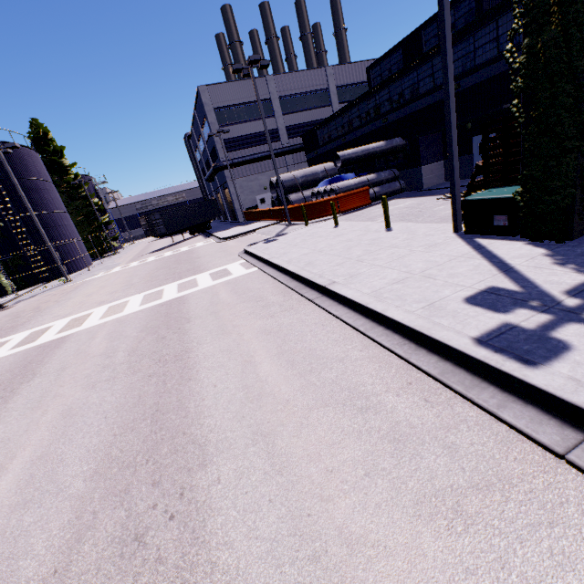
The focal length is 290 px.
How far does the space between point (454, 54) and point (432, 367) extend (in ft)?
64.9

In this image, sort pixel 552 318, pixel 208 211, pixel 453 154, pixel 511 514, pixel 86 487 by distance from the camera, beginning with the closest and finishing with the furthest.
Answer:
pixel 511 514 → pixel 86 487 → pixel 552 318 → pixel 453 154 → pixel 208 211

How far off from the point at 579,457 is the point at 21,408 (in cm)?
837

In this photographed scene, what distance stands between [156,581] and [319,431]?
6.18 ft

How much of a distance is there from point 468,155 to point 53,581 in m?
24.3

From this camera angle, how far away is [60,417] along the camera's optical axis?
16.5 feet

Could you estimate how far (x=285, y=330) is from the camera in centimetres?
595

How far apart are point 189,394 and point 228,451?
5.19 ft

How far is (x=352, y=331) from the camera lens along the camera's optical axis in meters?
5.25

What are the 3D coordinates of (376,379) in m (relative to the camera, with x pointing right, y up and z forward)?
(1.14, -1.17, 3.93)

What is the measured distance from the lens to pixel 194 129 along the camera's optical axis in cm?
4531

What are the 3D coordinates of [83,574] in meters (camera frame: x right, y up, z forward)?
(-1.82, -2.47, 2.55)

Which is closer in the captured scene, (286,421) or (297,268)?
(286,421)

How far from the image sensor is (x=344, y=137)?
27.1 meters

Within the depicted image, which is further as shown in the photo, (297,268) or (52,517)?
(297,268)

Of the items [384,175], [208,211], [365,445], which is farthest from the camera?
[208,211]

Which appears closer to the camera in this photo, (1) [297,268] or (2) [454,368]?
(2) [454,368]

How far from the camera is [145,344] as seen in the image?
717 centimetres

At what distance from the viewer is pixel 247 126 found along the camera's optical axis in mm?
34844

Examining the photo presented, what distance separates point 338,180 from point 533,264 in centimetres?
2036

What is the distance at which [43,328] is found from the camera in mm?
11297

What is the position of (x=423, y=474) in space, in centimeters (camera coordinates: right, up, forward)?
(118, -164, 261)

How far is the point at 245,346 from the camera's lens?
5.75 meters
